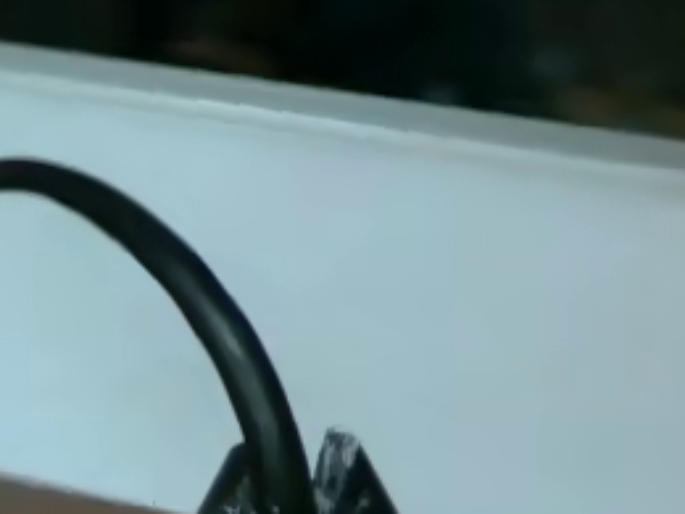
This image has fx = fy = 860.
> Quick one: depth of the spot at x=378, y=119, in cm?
65
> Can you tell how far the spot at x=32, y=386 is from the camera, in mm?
747
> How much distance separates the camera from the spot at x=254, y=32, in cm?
113
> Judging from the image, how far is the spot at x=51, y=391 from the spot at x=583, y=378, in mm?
448
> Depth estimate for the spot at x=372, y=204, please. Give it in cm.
66
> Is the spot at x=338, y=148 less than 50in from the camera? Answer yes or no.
Yes.
